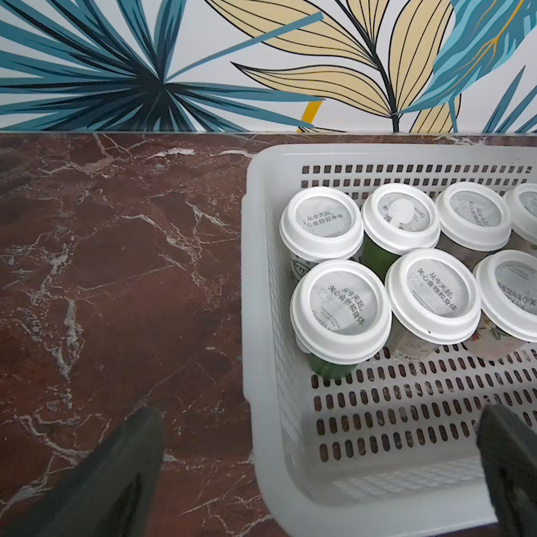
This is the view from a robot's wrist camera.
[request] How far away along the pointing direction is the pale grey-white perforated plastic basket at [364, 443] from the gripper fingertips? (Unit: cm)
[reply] In the pointing direction, the distance still to close between the jaws and the pale grey-white perforated plastic basket at [364, 443] is 10.5 centimeters.
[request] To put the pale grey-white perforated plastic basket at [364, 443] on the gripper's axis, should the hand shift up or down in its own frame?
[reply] In the end effector's frame, pointing straight at the pale grey-white perforated plastic basket at [364, 443] requires the gripper to move down.
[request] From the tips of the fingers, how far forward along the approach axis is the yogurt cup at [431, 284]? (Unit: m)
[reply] The along-axis distance from the fingertips to the yogurt cup at [431, 284] works out to 0.159 meters.
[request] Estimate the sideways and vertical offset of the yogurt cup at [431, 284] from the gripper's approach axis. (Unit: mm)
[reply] Aligning the claw with the yogurt cup at [431, 284] in the gripper's frame takes 86 millimeters right and 77 millimeters down.
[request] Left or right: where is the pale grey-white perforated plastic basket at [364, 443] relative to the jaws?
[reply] From the hand's current position, the pale grey-white perforated plastic basket at [364, 443] is to the right.
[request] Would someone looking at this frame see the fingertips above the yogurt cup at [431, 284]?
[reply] No.
